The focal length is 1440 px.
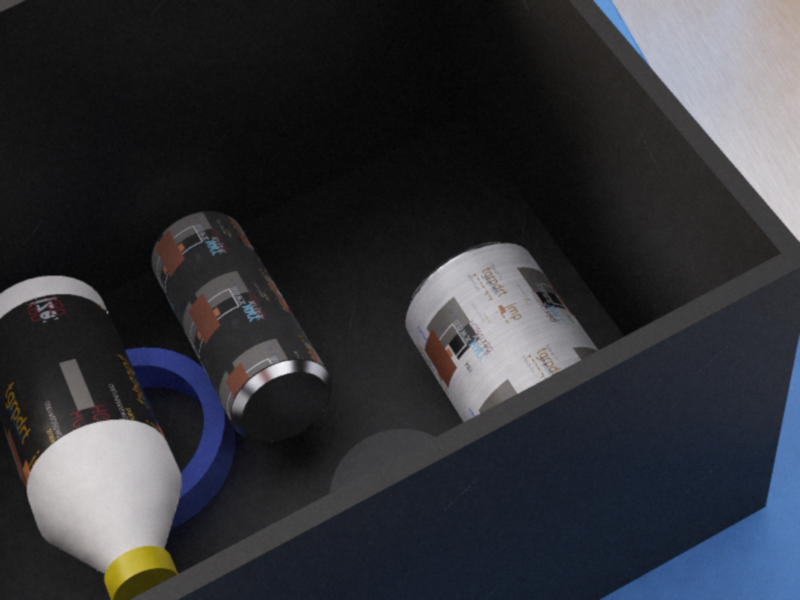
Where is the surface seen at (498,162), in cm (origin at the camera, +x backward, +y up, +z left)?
(-82.2, 7.9, -5.6)

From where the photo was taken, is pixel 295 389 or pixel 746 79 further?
pixel 746 79

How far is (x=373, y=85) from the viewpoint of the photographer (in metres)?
0.787

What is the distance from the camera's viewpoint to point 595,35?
1.912 feet

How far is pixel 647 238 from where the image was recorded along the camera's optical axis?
25.33 inches

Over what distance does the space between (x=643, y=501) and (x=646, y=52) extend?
3.882 ft

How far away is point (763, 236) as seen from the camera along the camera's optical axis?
1.714 feet

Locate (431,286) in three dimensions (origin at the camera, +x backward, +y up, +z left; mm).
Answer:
(-705, 7, -15)

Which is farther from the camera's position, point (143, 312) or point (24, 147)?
point (143, 312)

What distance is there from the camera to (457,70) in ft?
2.653

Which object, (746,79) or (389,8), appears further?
(746,79)

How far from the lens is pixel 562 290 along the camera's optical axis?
773 mm

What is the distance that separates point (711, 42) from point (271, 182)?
3.392 feet

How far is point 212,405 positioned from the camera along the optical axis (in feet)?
2.419

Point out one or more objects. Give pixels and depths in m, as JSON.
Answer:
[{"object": "can", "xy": [240, 327], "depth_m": 0.705}]

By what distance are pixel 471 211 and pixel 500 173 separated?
30 millimetres

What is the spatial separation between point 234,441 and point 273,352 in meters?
0.081

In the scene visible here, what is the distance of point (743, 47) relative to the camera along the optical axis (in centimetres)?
170.0
